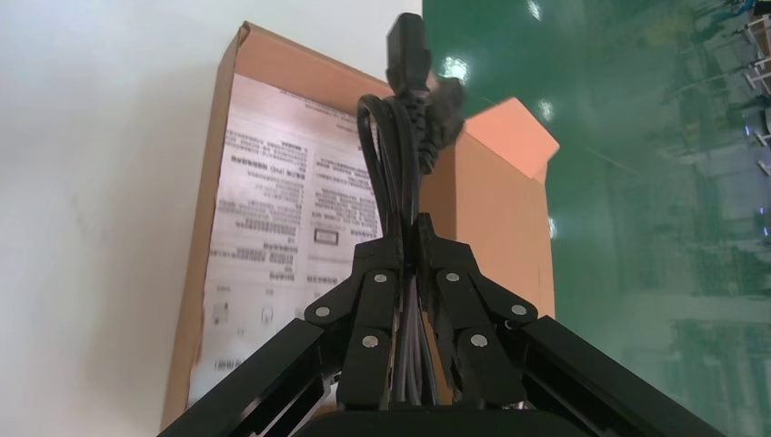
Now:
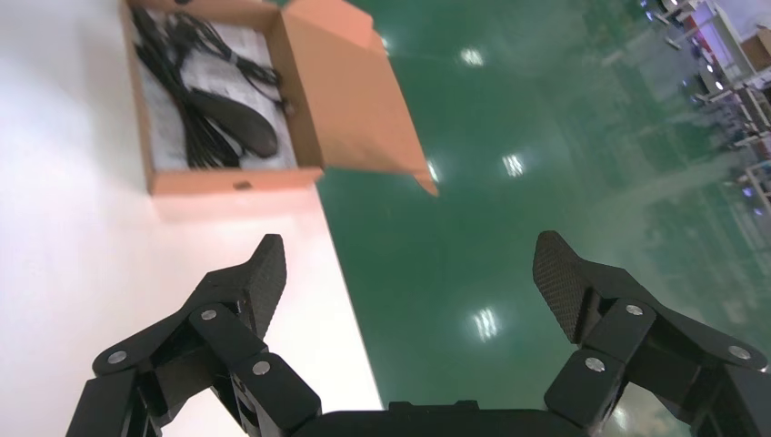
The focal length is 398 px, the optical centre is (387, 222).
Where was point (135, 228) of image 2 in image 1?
out of view
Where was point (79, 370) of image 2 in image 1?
out of view
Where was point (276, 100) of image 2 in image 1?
hidden
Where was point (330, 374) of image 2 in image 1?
out of view
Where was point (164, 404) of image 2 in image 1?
on the gripper
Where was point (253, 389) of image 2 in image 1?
on the gripper
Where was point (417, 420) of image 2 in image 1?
on the gripper
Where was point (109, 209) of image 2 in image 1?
out of view
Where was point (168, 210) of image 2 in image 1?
out of view
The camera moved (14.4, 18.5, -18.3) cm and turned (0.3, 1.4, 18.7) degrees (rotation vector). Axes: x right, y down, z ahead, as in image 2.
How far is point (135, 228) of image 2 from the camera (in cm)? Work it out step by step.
Same point in image 1: out of view, so can't triangulate
Estimated depth ≈ 38.6 cm
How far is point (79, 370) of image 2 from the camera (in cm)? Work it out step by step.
Same point in image 1: out of view, so can't triangulate
Estimated depth ≈ 32.7 cm
